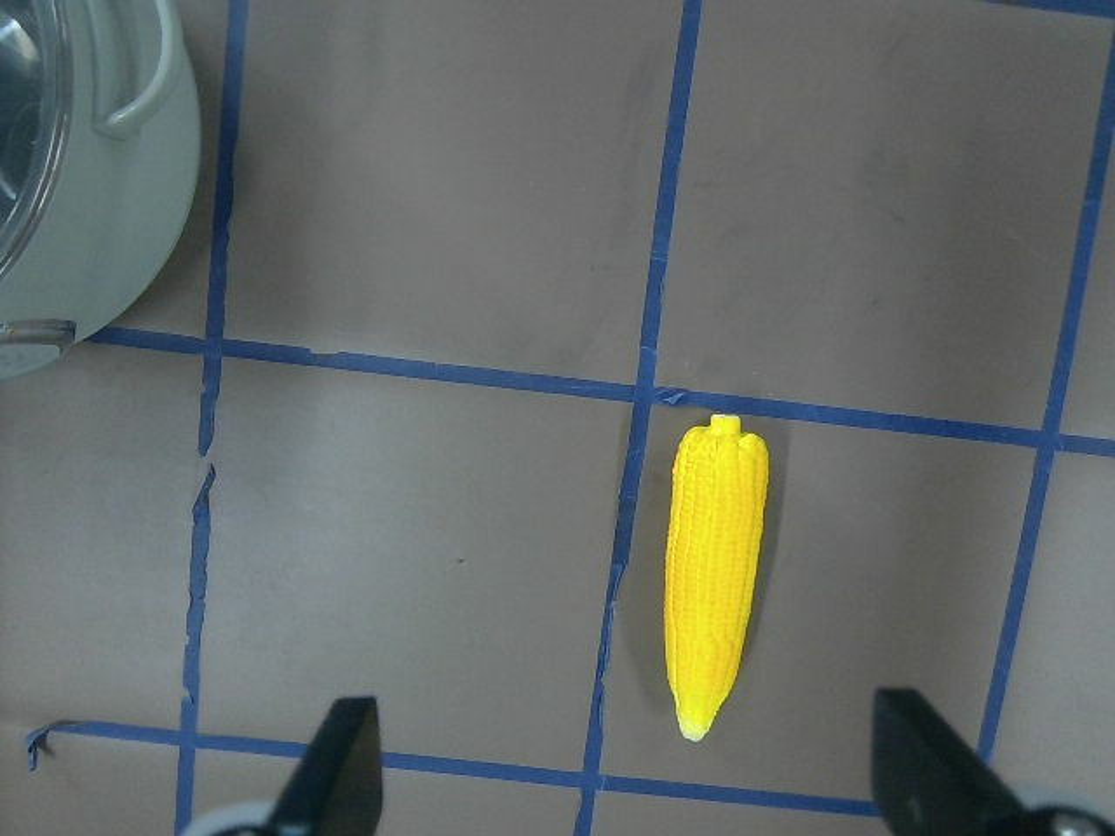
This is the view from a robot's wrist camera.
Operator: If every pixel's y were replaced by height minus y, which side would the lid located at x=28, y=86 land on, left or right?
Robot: left
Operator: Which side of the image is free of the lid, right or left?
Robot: right
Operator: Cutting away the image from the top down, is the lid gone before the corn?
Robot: yes
